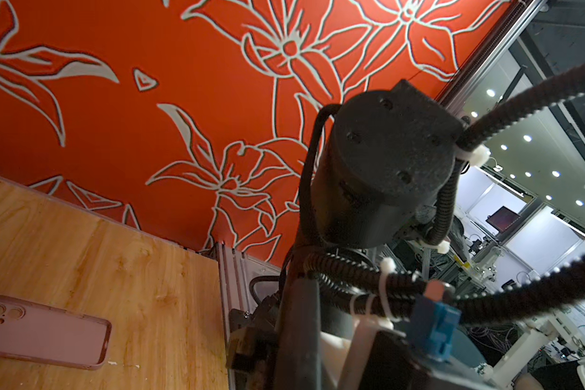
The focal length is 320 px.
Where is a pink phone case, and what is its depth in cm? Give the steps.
Position in the image: (33, 332)
Endpoints: (29, 360), (37, 303)
Span in the image = √((37 - 29)² + (360 - 303)²) = 58 px
Physical span ≈ 7.4 cm
Distance from the camera = focal length × physical span / span in the image = 320 × 7.4 / 58 = 40.8 cm
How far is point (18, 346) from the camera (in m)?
0.384
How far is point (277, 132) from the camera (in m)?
0.713
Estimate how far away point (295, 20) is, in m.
0.603
